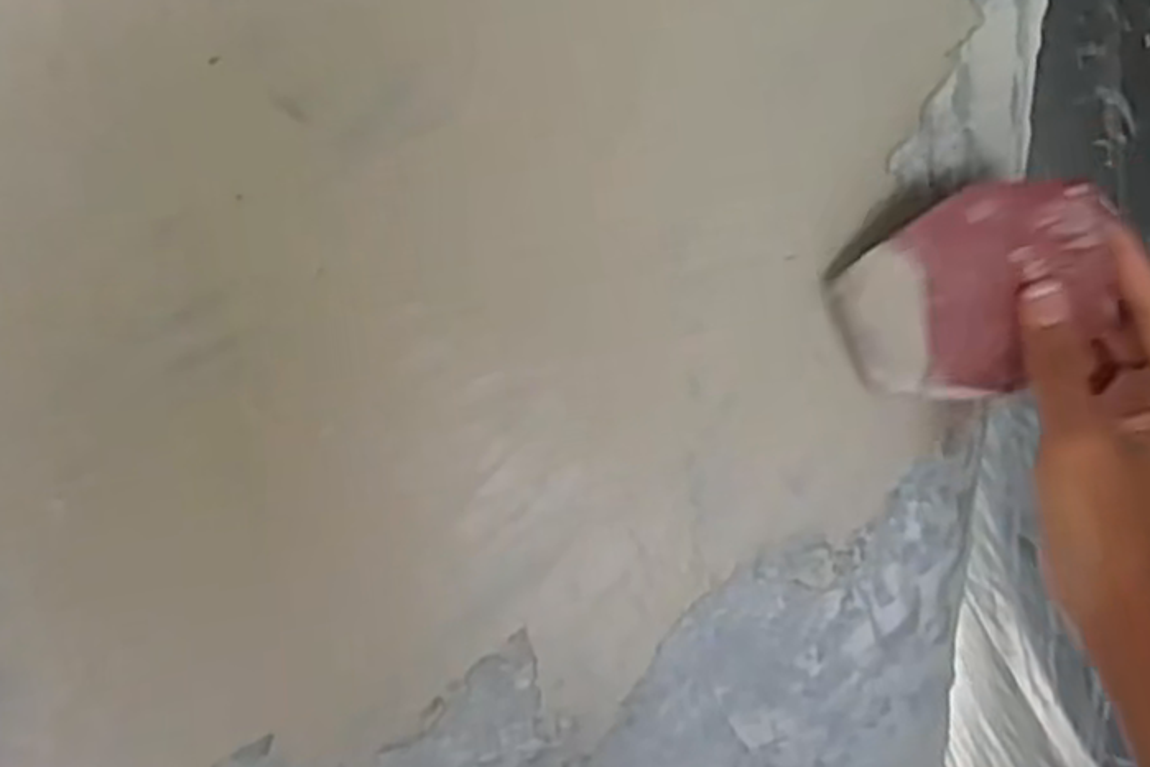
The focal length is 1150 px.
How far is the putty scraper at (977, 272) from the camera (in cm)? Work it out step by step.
Edge pixels: (825, 293), (1120, 293)
True size ≈ 10.9 cm
Size in pixels = 1120 − 825 = 295 px
Distance from the camera = focal length × true size ÷ size in pixels = 1150 × 10.9 ÷ 295 = 42.5 cm
